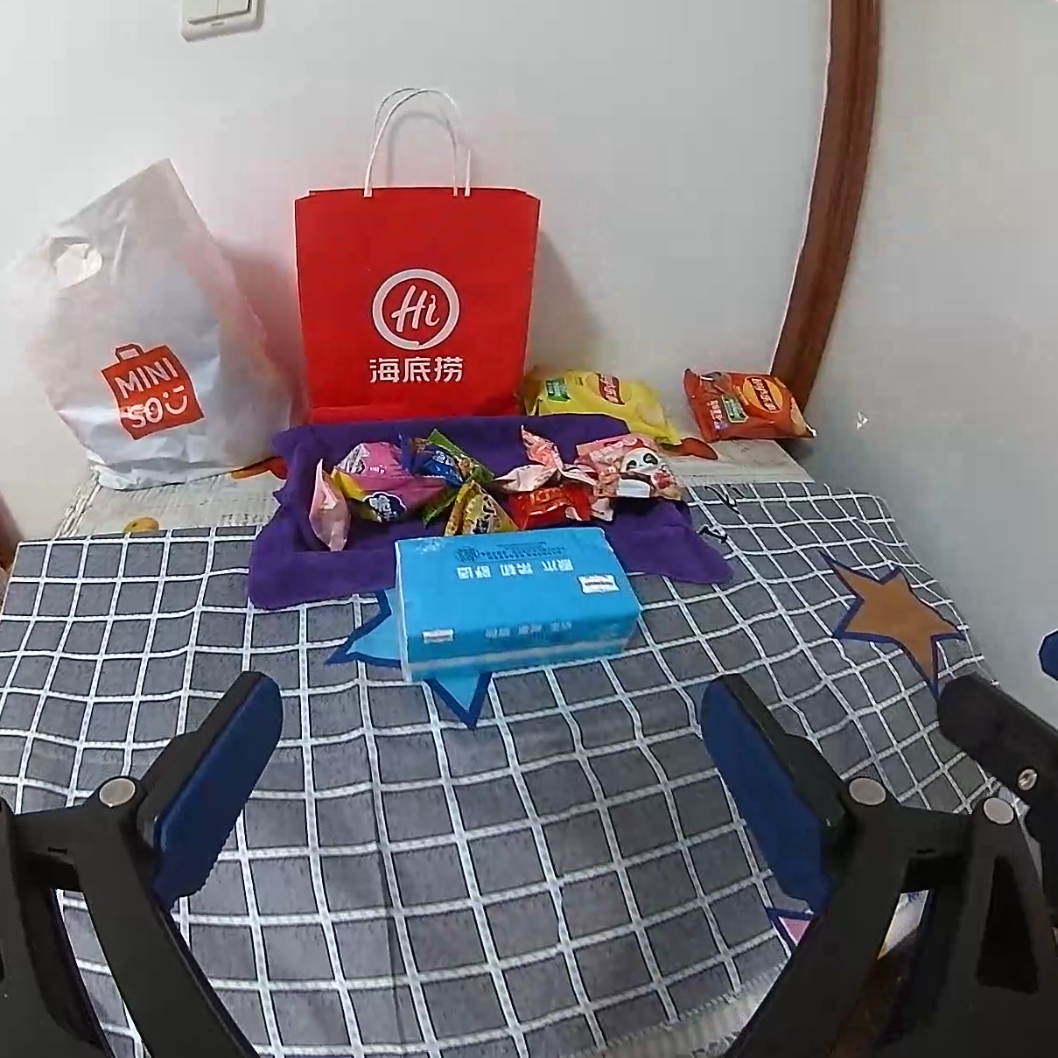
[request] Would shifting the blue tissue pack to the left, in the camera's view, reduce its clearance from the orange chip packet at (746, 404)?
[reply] No
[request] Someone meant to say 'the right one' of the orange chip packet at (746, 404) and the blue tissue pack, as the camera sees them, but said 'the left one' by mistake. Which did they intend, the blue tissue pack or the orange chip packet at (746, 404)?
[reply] The orange chip packet
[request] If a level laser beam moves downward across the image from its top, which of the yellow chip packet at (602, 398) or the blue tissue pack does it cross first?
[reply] The yellow chip packet
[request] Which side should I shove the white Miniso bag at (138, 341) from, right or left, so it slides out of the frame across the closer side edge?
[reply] Right
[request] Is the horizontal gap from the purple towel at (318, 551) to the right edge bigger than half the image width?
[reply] Yes
